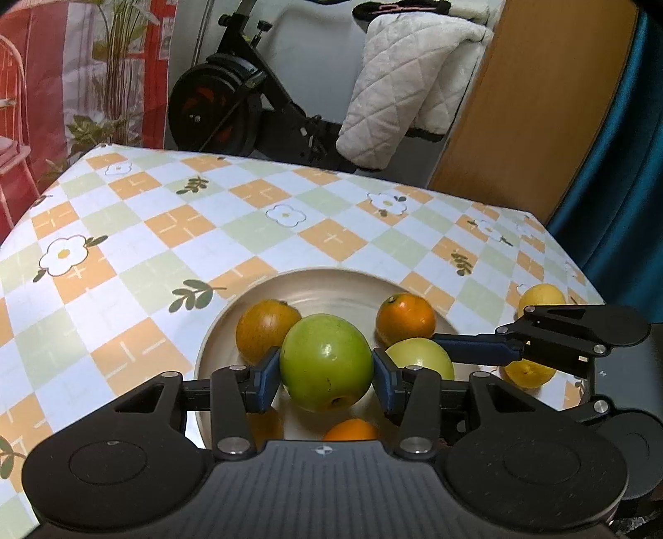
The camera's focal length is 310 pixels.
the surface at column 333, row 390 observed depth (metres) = 0.128
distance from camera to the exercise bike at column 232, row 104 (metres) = 0.968
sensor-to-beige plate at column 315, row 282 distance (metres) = 0.238
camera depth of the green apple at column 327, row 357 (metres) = 0.130
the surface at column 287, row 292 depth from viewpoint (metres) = 0.227
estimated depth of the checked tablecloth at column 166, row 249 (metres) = 0.252
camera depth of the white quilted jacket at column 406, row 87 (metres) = 0.644
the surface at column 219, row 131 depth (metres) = 1.073
